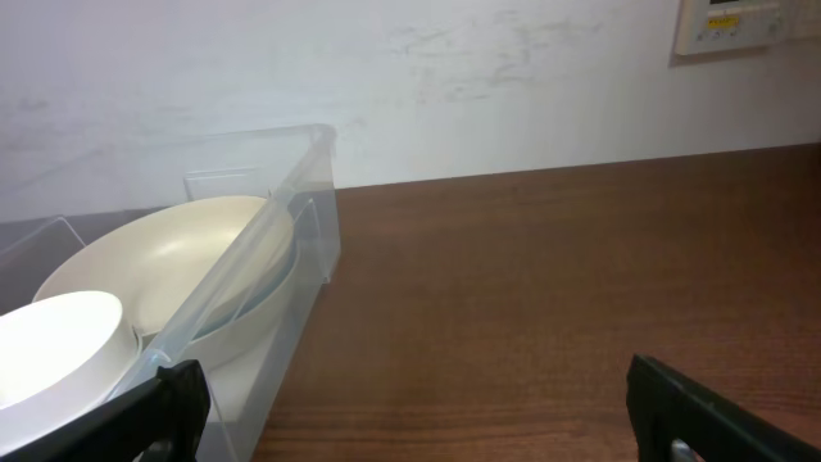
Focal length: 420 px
| the white bowl near (x=69, y=342) offset from gripper (L/R) (cm) | left: 15.6 |
| the white bowl near (x=69, y=342) forward distance from tips along the gripper's axis (cm) | 7.9 |
